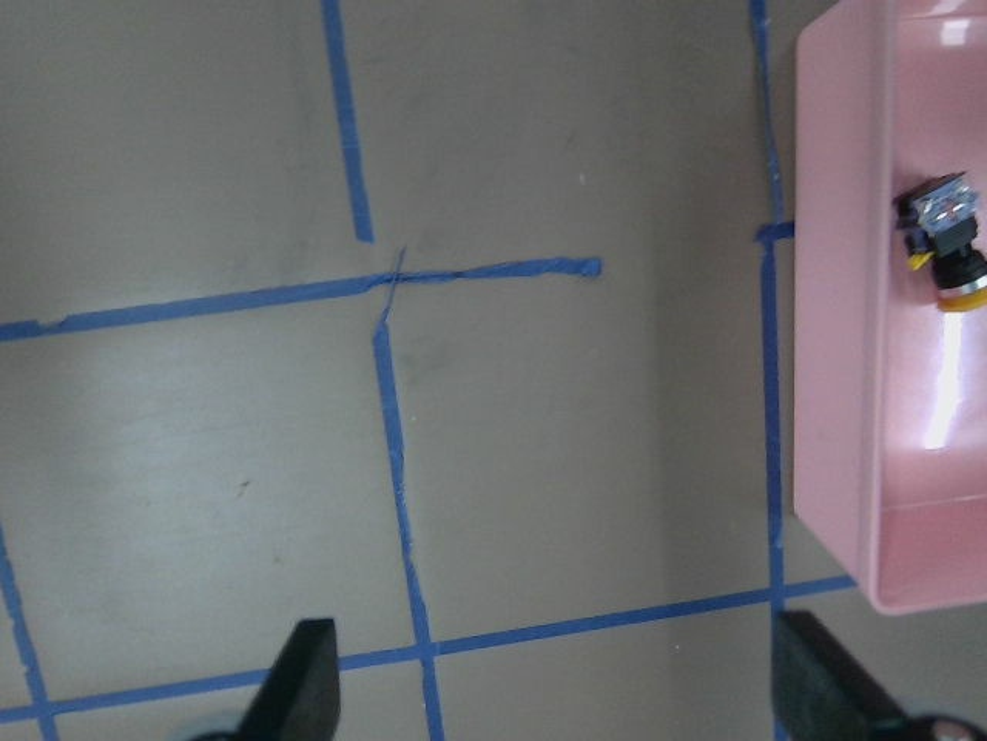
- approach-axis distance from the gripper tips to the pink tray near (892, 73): 7 inches
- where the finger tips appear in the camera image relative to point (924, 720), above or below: Above
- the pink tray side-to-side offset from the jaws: Right: 6 inches
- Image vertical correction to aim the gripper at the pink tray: Up
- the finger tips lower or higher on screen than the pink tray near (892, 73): Lower
